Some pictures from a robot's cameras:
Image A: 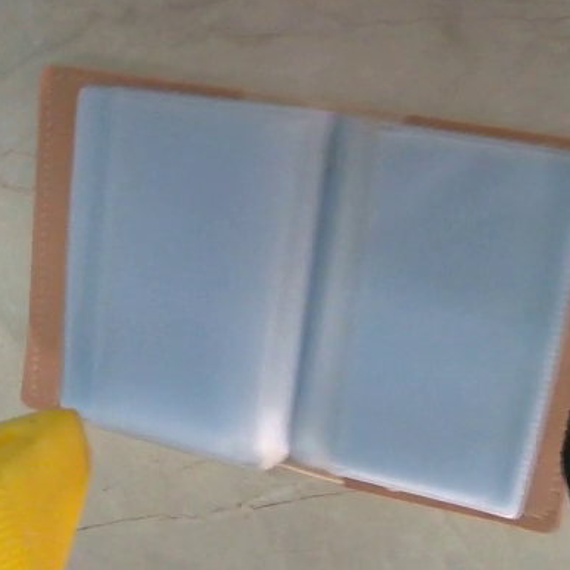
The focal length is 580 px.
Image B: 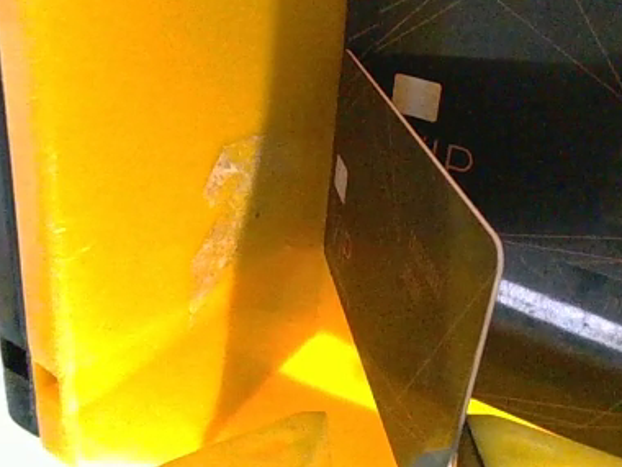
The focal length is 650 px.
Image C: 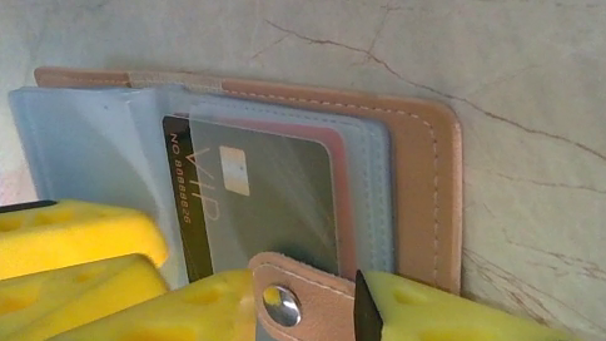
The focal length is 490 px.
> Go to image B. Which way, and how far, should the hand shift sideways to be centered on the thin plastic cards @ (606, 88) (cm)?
4.0 right
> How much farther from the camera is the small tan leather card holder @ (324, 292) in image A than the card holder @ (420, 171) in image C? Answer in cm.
6.4
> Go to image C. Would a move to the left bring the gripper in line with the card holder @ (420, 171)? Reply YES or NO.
NO
